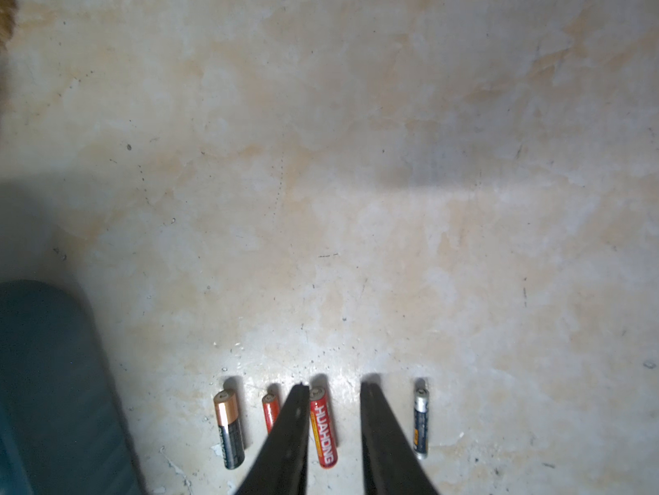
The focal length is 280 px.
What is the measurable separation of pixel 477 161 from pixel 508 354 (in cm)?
11.6

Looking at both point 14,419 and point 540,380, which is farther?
point 540,380

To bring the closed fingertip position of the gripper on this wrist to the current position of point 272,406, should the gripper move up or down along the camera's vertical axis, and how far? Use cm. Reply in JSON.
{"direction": "down", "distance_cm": 5.1}

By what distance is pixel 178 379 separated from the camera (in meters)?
0.197

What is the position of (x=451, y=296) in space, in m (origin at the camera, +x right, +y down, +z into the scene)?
(0.077, 0.029, 0.180)

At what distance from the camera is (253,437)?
201 millimetres

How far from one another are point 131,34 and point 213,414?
241 millimetres

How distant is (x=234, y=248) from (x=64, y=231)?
0.121 m

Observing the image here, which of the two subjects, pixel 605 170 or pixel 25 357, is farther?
pixel 605 170

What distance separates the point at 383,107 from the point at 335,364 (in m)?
0.156

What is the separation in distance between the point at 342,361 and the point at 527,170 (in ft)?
0.521

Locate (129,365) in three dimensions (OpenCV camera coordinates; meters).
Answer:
(-0.146, 0.080, 0.197)

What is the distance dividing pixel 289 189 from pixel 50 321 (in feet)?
0.539

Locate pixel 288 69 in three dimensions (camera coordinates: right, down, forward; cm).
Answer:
(-2.4, -9.9, 16.4)

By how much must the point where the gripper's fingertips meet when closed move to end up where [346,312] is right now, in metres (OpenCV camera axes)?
(0.009, -0.010, 0.089)

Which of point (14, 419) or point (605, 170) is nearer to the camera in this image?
point (14, 419)

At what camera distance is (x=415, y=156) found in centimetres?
16.9

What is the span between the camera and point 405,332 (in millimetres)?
184

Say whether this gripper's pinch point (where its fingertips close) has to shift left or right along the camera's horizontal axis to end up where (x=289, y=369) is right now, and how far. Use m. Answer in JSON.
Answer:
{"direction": "left", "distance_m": 0.030}

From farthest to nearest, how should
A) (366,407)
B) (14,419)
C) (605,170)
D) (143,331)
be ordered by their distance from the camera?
(143,331)
(605,170)
(14,419)
(366,407)

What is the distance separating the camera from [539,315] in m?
0.179

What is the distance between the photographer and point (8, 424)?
5.15 inches

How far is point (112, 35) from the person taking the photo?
165 mm

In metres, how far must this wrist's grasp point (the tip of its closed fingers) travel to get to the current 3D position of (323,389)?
0.102

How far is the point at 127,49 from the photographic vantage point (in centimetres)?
16.6

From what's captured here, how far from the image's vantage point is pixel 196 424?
7.94 inches

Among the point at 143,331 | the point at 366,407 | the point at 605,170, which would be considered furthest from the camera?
the point at 143,331
